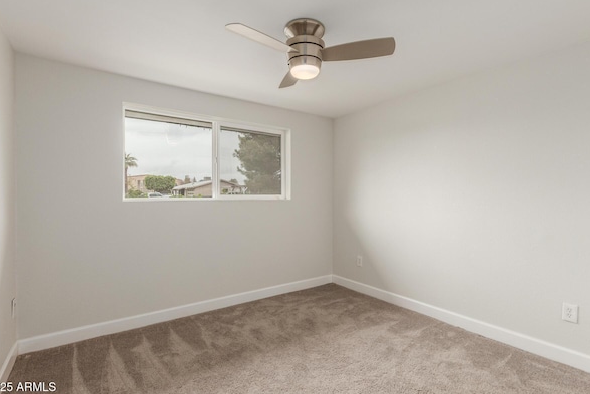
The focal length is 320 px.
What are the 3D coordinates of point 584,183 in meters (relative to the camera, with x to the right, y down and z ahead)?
(1.96, -0.09, 2.07)

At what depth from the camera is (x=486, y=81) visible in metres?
2.57

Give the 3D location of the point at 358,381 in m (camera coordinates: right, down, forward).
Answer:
(0.40, 1.16, 2.01)

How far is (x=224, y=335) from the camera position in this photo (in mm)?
2687

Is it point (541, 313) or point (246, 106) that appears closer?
point (541, 313)

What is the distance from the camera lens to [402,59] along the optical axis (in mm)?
2375

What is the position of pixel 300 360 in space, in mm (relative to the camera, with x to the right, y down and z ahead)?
(38, 1160, 2271)

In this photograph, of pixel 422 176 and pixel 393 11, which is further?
pixel 422 176

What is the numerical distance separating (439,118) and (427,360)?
6.77 feet

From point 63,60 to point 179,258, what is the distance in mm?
1863

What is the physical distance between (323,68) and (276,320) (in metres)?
2.27

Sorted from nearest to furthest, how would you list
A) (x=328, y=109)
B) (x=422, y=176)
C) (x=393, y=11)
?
1. (x=393, y=11)
2. (x=422, y=176)
3. (x=328, y=109)

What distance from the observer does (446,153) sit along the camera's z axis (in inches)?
113

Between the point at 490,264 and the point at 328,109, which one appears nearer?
the point at 490,264

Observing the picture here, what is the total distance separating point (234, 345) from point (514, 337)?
2.17m

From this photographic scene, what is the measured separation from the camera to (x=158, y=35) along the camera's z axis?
2079 millimetres

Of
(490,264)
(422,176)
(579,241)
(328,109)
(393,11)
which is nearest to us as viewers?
(393,11)

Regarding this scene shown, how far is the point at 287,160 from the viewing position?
152 inches

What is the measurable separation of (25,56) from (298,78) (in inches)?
81.2

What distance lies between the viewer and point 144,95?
2.88m

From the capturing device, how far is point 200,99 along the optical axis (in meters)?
3.18

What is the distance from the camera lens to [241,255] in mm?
3464

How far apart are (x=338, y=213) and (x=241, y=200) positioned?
4.35 feet
